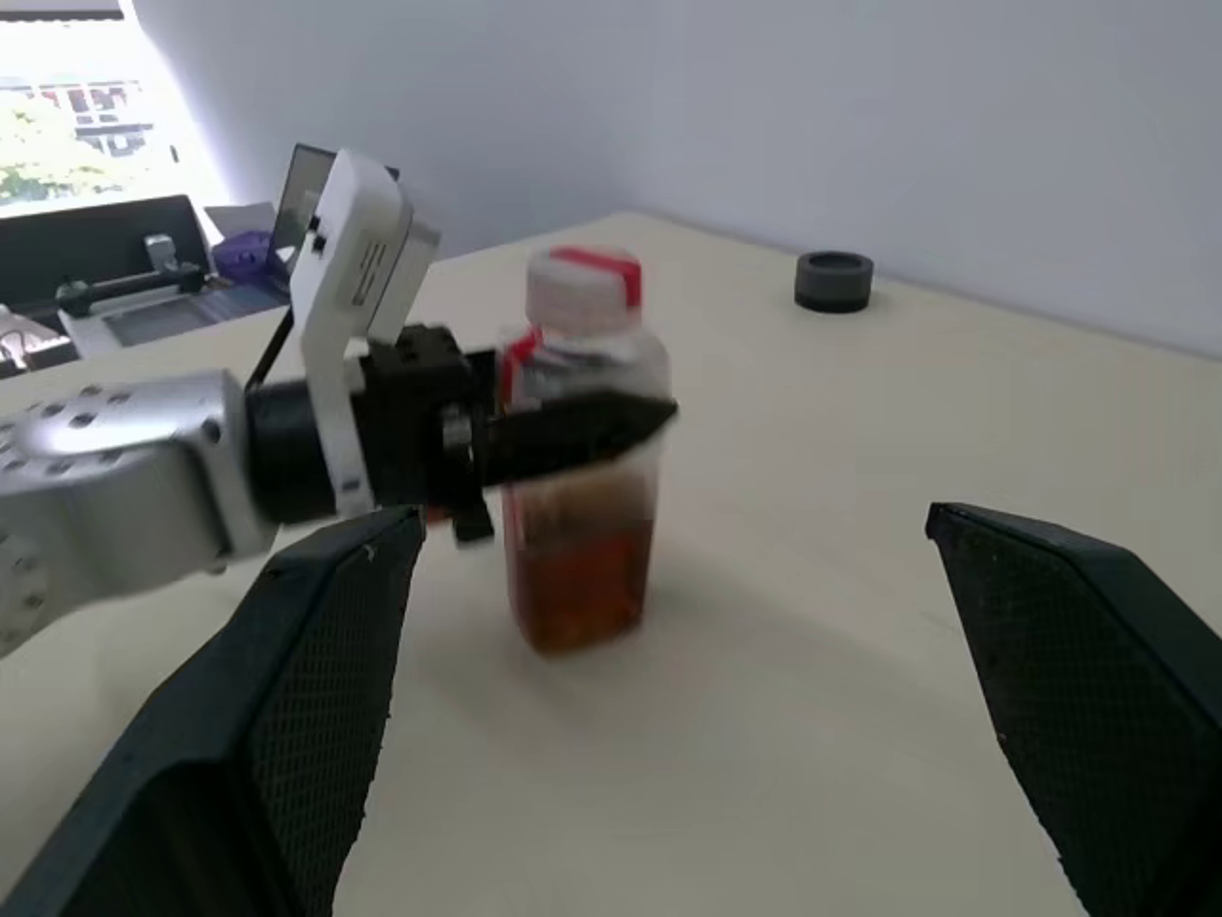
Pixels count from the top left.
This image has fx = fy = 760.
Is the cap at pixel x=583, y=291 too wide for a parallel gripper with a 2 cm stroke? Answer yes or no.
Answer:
Yes.
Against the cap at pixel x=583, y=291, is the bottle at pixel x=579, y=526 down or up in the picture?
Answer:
down
